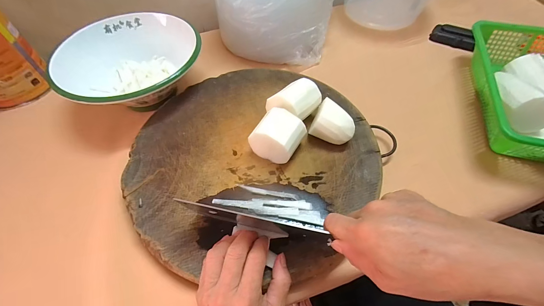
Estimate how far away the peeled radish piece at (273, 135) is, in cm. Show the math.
Endpoints: (291, 113), (262, 158)
Actual size ≈ 7.3 cm
Size in pixels = √((291 - 262)² + (158 - 113)²) = 54 px
Focal length ≈ 250 px
Distance from the camera = focal length · actual size / size in pixels = 250 · 7.3 / 54 = 33.8 cm
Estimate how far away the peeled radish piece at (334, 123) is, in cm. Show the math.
Endpoints: (315, 114), (355, 131)
Actual size ≈ 6.2 cm
Size in pixels = √((355 - 315)² + (131 - 114)²) = 43 px
Distance from the camera = focal length · actual size / size in pixels = 250 · 6.2 / 43 = 36.0 cm
